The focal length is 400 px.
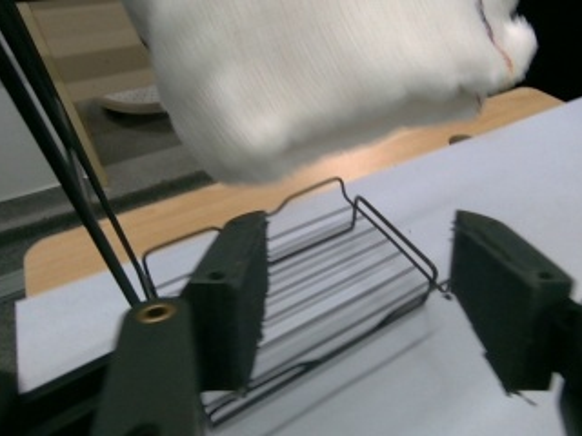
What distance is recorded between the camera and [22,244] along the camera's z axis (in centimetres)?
126.7

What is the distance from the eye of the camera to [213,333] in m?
0.074

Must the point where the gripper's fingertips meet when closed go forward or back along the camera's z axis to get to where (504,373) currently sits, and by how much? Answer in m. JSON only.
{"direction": "back", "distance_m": 0.038}

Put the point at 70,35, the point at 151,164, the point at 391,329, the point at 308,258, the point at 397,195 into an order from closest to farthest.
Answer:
the point at 391,329
the point at 308,258
the point at 397,195
the point at 70,35
the point at 151,164

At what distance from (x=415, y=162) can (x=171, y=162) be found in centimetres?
123.5

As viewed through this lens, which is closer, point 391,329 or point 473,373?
point 473,373

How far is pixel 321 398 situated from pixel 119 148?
5.169 ft

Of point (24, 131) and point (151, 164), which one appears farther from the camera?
point (151, 164)

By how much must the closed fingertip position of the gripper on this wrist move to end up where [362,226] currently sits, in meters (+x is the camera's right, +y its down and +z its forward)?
(0.057, 0.001, 0.291)

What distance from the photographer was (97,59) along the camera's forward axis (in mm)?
1205

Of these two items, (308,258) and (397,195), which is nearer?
(308,258)

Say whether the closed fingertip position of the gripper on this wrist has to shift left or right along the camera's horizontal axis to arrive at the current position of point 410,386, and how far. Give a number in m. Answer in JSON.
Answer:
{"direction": "right", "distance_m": 0.070}

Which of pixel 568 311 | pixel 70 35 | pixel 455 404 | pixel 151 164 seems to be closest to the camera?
pixel 568 311

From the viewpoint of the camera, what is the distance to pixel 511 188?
445 mm

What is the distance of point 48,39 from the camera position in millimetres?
1120

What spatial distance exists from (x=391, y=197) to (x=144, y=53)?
111.3 centimetres

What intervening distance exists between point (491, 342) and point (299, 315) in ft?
0.845

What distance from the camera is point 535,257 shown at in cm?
7.5

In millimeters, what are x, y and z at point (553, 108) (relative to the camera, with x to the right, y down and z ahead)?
(428, -179, 610)

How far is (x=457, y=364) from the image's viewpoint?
0.293m

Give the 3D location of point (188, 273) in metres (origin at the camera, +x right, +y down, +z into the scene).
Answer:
(-0.092, 0.050, 0.366)

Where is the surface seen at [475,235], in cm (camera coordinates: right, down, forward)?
(4.2, 0.4, 8.7)

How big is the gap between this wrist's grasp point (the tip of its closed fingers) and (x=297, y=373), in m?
0.211

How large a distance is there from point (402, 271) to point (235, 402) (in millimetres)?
182

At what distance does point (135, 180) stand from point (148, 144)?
0.237m

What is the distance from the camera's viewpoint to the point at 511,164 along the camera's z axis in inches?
18.85

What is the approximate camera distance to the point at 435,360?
29.5 cm
